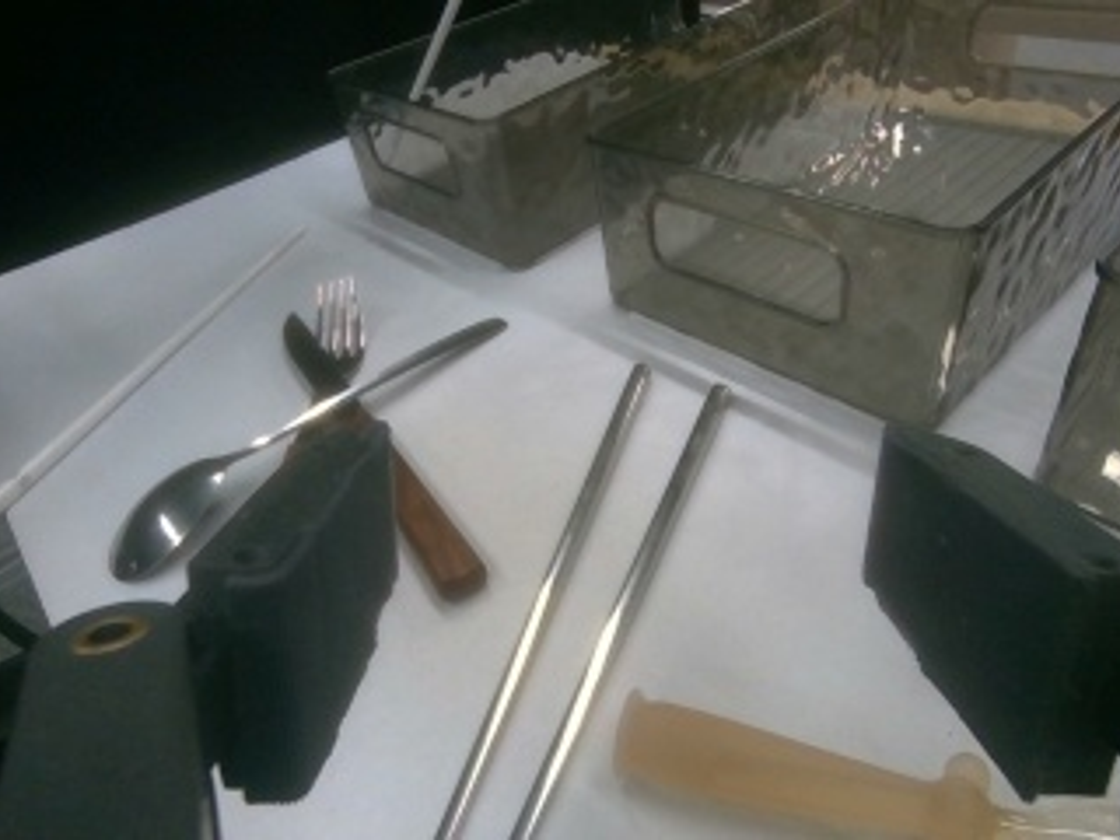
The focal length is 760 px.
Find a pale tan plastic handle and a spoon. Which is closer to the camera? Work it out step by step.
Pale tan plastic handle: pixel (705, 757), depth ≈ 17.2 cm
Spoon: pixel (173, 509), depth ≈ 26.9 cm
Comparison: 17.2 < 26.9
Closer: pale tan plastic handle
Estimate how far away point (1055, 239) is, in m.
0.259
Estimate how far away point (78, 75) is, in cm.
92.9
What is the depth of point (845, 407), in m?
0.271
